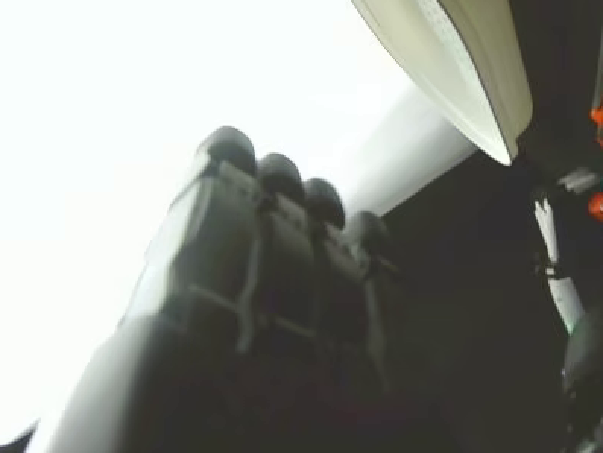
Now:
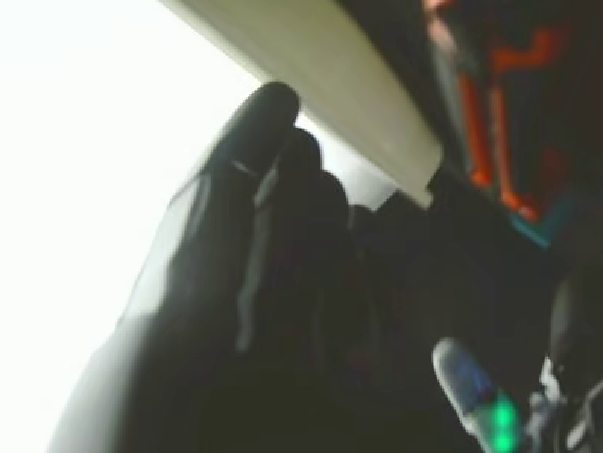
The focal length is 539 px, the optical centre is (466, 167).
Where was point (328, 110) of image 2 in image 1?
[473, 44]
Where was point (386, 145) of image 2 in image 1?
[501, 90]
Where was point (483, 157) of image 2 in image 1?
out of view
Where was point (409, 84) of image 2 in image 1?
[525, 43]
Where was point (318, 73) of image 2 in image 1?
[469, 9]
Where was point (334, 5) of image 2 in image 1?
out of view
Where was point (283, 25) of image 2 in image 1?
out of view
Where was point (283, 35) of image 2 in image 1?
out of view
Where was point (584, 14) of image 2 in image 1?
out of view
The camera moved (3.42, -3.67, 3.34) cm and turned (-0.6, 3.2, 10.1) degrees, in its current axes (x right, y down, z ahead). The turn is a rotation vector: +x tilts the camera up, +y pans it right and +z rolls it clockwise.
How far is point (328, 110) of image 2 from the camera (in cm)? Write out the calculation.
Match in image 1: (473, 44)
Lens distortion: small
Without the rotation = (473, 44) rotated by (0.6, -3.2, -10.1) degrees = (421, 41)
Parallax in x = 421 - 328 = 93 px
Pixels from centre = 421 - 466 = -45 px
Depth = (focal length * move right - pixels from centre * move ahead) / parallax = (539 * 3.42 - (-45) * 3.34) / 93 = (1843.38 - (-150.3)) / 93 = 1993.68 / 93 = 21.4 cm
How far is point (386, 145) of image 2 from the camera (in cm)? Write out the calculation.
Match in image 1: (501, 90)
Lens distortion: small
Without the rotation = (501, 90) rotated by (0.6, -3.2, -10.1) degrees = (456, 82)
Parallax in x = 456 - 386 = 70 px
Pixels from centre = 456 - 466 = -10 px
Depth = (focal length * move right - pixels from centre * move ahead) / parallax = (539 * 3.42 - (-10) * 3.34) / 70 = (1843.38 - (-33.4)) / 70 = 1876.78 / 70 = 26.8 cm
